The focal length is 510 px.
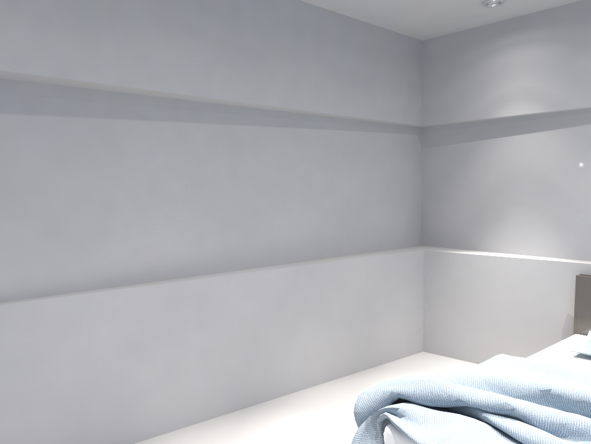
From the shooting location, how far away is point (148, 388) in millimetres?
2974

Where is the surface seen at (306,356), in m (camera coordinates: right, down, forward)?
(0.08, 0.97, 3.70)

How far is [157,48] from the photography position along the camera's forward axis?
2.85 metres

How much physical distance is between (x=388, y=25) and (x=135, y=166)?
240 centimetres

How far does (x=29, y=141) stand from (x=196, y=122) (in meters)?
0.98

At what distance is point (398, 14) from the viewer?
12.7 feet

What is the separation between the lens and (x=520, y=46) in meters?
3.93

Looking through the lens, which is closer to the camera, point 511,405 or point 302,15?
point 511,405

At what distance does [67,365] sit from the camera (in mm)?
2695

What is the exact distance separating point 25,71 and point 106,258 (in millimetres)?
1044

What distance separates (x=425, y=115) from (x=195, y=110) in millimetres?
2275

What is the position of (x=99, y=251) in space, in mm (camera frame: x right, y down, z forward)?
(-1090, 165, 2847)

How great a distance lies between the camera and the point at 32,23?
7.93ft

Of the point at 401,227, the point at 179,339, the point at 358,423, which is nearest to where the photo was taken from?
the point at 358,423

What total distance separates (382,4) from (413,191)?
1708 mm

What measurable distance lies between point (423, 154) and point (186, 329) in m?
2.79

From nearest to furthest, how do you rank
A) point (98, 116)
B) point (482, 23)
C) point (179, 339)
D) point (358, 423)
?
point (358, 423) < point (98, 116) < point (179, 339) < point (482, 23)

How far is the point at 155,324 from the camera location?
298cm

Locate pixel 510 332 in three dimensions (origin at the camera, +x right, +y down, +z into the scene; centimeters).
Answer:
(168, 86, 400)

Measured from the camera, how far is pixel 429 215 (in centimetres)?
473

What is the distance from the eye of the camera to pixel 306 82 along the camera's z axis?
11.9 feet

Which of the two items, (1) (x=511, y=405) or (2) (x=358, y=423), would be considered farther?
(2) (x=358, y=423)

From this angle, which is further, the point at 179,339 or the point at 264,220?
the point at 264,220
